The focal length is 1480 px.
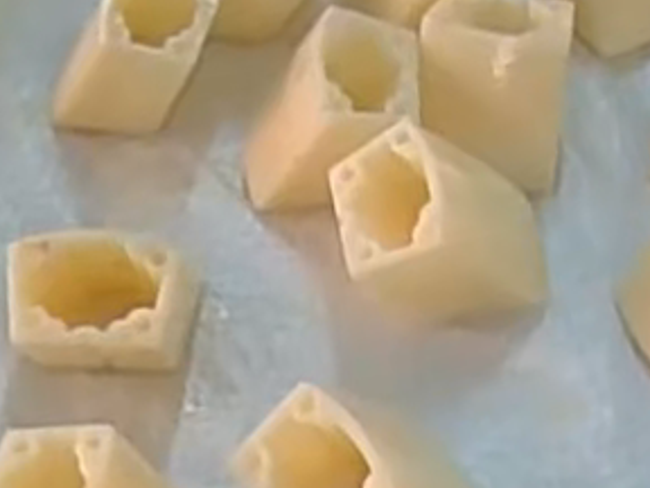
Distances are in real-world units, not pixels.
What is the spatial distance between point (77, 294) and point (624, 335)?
123 millimetres

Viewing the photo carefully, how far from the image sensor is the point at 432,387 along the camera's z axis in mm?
334

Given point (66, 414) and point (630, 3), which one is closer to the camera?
point (66, 414)

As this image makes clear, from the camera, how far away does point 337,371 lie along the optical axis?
336 millimetres

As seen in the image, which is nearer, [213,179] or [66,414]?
[66,414]

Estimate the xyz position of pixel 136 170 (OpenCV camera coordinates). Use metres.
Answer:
(-0.047, -0.018, 0.376)

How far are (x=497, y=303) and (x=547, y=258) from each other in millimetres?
24

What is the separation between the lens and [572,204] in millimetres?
361

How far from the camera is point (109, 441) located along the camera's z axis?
0.29 metres

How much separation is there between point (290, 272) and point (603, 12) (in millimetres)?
112

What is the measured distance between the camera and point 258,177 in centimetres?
36.5

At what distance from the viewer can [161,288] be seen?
0.32m

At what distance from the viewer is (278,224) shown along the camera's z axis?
36.2 cm

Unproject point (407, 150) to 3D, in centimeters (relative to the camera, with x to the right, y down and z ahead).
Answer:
(1.9, -2.1, 33.6)

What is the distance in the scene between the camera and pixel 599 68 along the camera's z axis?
38.9 centimetres

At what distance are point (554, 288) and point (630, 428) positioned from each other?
1.61 inches

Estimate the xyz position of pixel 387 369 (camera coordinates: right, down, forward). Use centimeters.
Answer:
(1.4, 2.8, 33.6)

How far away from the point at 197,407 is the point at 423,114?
0.09m

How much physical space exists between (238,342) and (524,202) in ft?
0.24

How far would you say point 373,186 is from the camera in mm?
337

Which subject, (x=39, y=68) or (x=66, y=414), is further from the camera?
(x=39, y=68)
